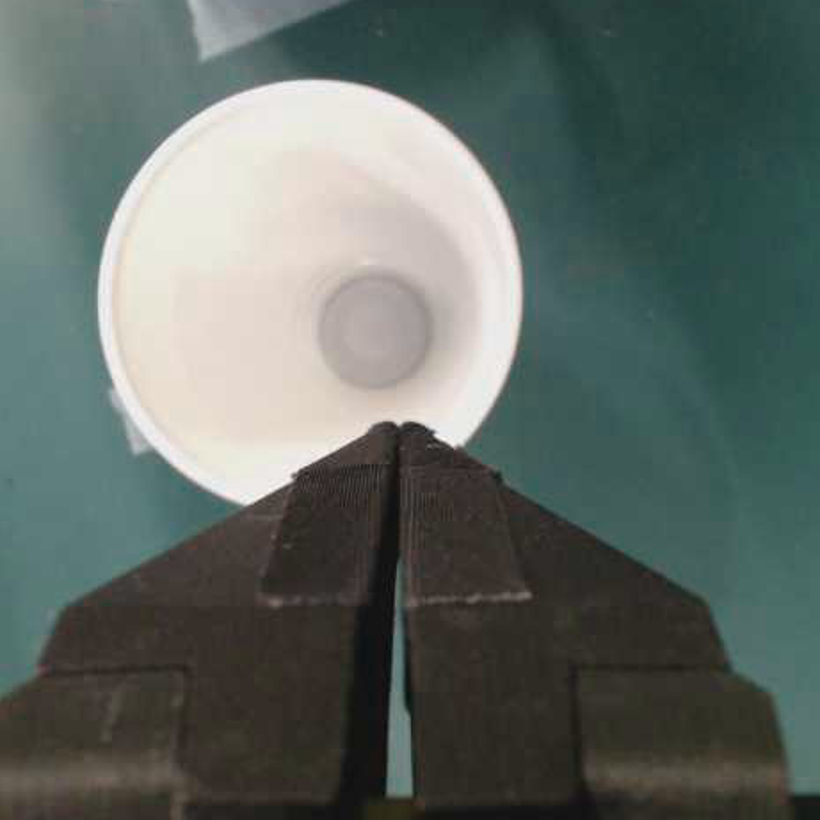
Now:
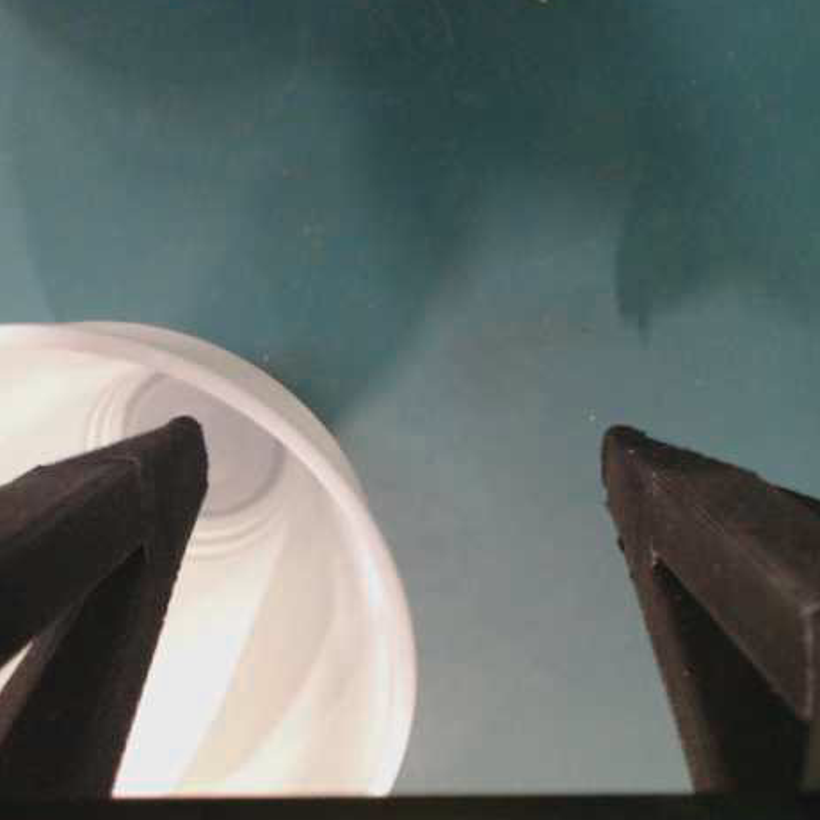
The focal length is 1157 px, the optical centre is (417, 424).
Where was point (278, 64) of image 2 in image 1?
[424, 71]
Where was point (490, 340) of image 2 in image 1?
[568, 256]
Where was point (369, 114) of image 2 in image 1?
[483, 102]
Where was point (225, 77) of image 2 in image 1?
[389, 80]
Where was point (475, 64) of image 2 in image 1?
[555, 69]
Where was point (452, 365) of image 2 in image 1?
[541, 275]
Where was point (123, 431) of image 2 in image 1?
[305, 321]
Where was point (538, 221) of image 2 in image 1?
[600, 171]
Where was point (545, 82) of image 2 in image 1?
[602, 79]
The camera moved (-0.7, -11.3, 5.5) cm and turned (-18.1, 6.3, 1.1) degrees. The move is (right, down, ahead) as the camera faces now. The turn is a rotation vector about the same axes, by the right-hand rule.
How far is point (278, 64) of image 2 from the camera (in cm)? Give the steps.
In image 1: (424, 71)
Lens distortion: small
Corrected for the turn = (424, 71) rotated by (18.1, -6.3, -1.1) degrees = (274, -391)
Shift in y = -391 - 64 = -455 px
Pixels from centre = -391 - 424 = -815 px
Depth = (focal length * move down - pixels from centre * move ahead) / shift = (1157 * (-11.3) - (-815) * 5.5) / (-455) = (-13074.1 - (-4482.5)) / (-455) = -8591.6 / (-455) = 18.9 cm
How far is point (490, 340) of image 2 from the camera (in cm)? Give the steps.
In image 1: (568, 256)
Lens distortion: small
Corrected for the turn = (568, 256) rotated by (18.1, -6.3, -1.1) degrees = (441, -148)
Shift in y = -148 - 340 = -488 px
Pixels from centre = -148 - 424 = -572 px
Depth = (focal length * move down - pixels from centre * move ahead) / shift = (1157 * (-11.3) - (-572) * 5.5) / (-488) = (-13074.1 - (-3146)) / (-488) = -9928.1 / (-488) = 20.3 cm
